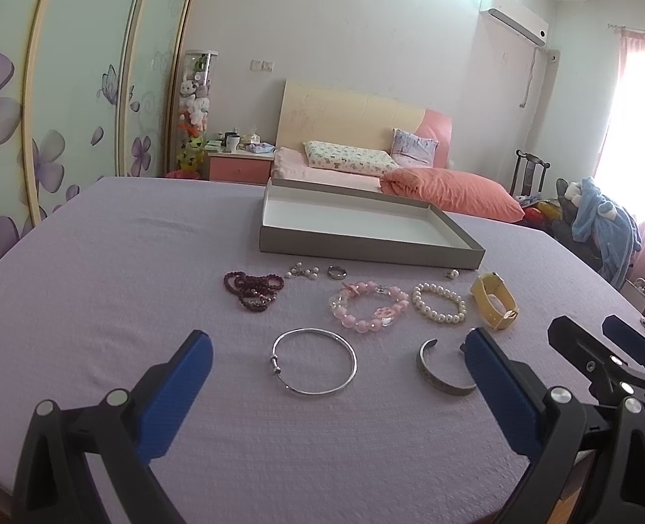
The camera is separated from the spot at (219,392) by 19 cm.
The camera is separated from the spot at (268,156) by 196 cm.
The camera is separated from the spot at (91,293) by 24 cm.
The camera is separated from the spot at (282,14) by 171 cm.
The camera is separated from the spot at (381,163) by 198 cm.
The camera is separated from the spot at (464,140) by 249 cm.
